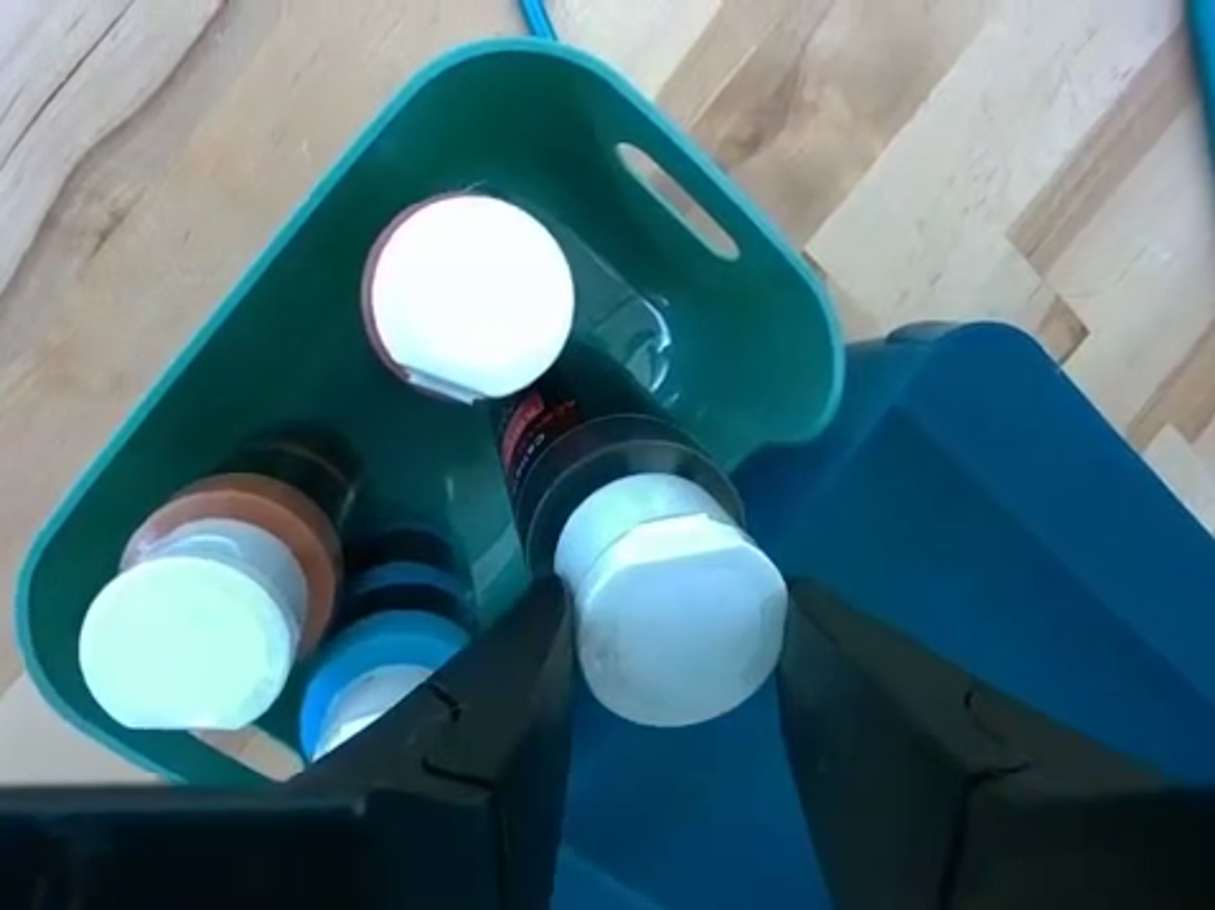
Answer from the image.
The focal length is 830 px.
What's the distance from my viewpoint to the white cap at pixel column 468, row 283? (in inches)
4 inches
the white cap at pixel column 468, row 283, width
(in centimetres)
3 centimetres
